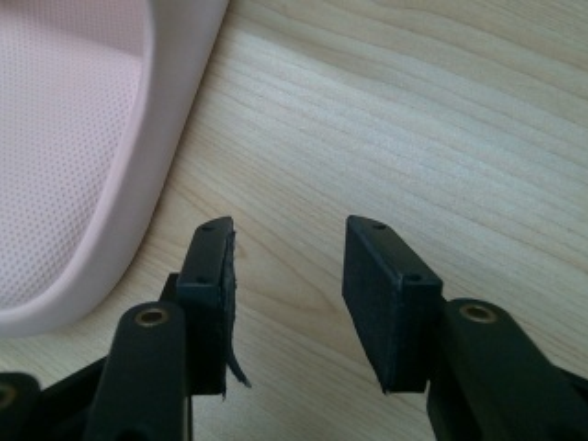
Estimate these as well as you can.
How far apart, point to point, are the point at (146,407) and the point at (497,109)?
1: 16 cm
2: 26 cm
1: 16 cm
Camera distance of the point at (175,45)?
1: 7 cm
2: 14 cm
2: 14 cm
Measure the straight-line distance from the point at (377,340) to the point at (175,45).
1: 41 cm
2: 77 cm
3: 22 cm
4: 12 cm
4: 12 cm
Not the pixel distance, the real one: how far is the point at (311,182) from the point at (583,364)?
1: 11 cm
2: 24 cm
1: 11 cm
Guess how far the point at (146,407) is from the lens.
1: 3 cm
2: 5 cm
2: 5 cm
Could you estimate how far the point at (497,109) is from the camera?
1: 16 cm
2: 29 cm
1: 16 cm
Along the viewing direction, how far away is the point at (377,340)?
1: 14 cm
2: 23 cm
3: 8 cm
3: 8 cm
